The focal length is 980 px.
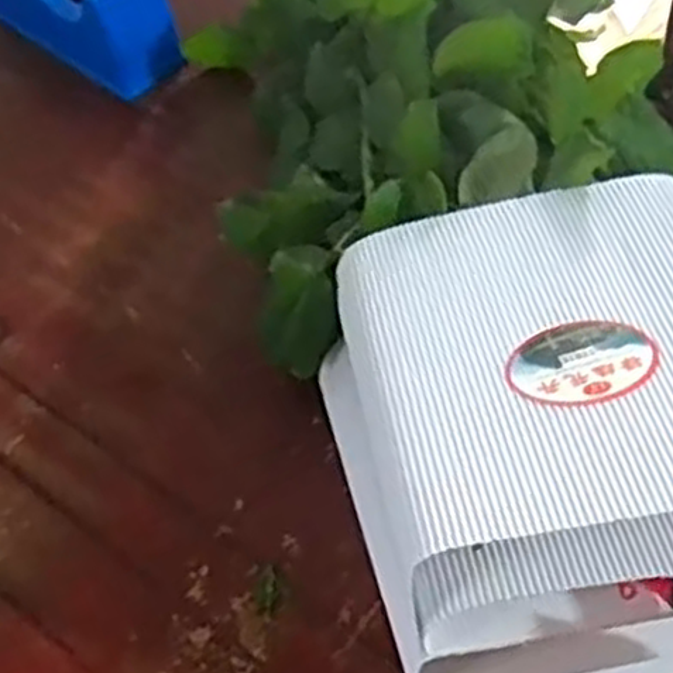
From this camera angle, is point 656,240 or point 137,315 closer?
point 656,240

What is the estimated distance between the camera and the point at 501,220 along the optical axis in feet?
1.730

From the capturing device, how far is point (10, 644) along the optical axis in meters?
0.549

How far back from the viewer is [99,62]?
2.656 feet

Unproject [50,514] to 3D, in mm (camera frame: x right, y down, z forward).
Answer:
(-174, 109, 595)

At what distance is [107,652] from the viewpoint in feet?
1.775

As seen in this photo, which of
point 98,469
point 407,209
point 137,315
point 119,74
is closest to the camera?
point 407,209

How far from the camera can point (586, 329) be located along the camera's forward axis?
455 millimetres

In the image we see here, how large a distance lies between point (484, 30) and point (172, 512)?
338 millimetres

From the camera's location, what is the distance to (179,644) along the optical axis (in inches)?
21.25

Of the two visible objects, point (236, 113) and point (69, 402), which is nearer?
point (69, 402)

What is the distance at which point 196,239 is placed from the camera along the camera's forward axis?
0.728m

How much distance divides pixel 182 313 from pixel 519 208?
0.262 meters

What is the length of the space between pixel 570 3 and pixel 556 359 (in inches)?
11.43

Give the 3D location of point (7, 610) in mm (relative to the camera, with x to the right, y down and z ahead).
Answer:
(-190, 158, 562)

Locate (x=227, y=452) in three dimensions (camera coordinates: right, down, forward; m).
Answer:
(-0.068, 0.073, 0.611)

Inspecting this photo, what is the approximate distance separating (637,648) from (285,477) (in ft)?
0.743

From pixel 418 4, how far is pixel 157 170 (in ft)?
0.860

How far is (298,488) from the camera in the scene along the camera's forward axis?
0.590 meters

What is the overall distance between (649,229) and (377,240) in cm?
14.2

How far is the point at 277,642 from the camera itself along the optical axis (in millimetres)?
536

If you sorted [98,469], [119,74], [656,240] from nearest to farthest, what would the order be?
[656,240], [98,469], [119,74]

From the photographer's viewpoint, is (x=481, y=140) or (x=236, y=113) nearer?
(x=481, y=140)
